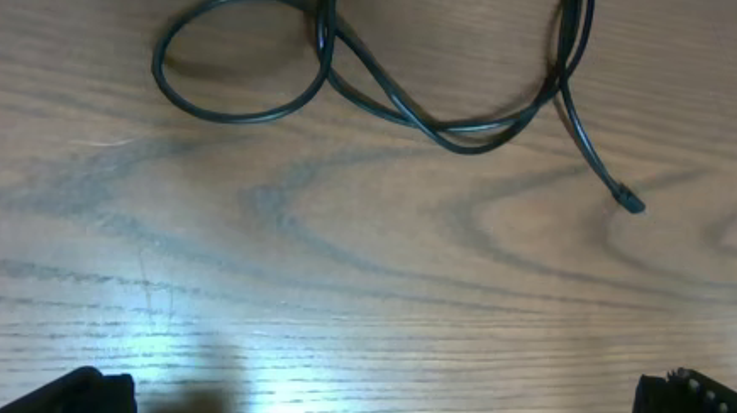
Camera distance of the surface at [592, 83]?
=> 34.0 cm
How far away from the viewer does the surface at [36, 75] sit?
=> 26.3 cm
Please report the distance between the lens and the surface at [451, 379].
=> 32.6 cm
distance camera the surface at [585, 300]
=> 34.7 cm
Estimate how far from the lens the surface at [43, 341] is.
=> 27.0 cm
